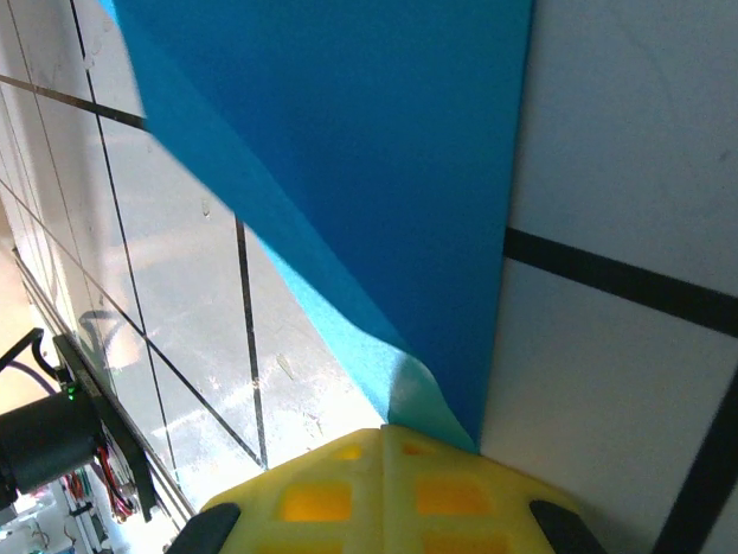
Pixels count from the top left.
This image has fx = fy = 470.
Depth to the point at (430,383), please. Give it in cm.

7.8cm.

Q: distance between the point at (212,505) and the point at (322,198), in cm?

4.9cm.

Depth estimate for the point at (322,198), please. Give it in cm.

7.9cm.

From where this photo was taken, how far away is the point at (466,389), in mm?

73mm.

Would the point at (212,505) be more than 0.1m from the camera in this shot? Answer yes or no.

No.

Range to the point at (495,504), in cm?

6.3cm.

